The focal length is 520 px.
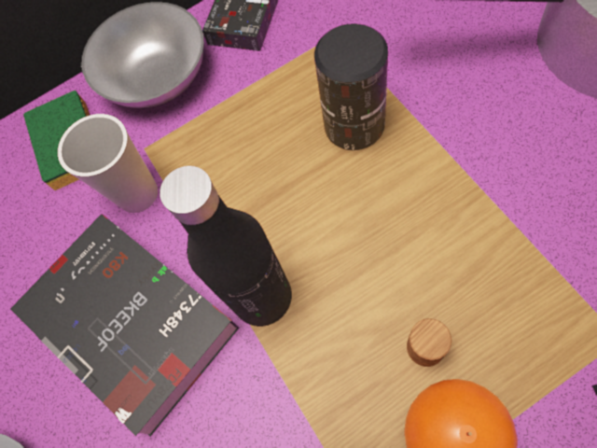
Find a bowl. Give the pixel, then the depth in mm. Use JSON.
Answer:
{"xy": [144, 55], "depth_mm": 649}

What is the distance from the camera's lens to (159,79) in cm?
63.1

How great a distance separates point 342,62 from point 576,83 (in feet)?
0.886

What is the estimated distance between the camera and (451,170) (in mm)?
539

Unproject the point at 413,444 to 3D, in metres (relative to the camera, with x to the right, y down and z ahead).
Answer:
(0.086, 0.165, 0.392)

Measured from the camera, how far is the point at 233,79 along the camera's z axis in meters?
0.622

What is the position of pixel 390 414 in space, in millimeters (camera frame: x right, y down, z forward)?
(80, 166, 455)

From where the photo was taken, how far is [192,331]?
0.473 meters

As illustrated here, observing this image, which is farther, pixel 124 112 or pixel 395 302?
pixel 124 112

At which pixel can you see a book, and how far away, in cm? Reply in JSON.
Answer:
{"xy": [124, 325], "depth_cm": 48.4}

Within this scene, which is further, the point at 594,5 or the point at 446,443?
the point at 594,5

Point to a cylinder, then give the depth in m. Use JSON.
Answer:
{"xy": [428, 342], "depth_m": 0.432}

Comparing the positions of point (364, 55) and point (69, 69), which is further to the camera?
point (69, 69)

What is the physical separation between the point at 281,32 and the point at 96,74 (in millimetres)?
225

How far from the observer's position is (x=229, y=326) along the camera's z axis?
48.5 centimetres

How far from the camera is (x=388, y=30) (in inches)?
24.50

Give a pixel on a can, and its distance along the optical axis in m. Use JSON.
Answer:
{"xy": [353, 84], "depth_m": 0.456}

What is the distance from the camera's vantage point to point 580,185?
51.7cm

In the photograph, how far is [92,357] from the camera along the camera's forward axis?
1.560 ft

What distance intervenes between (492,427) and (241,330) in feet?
0.775

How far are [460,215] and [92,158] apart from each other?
0.372m
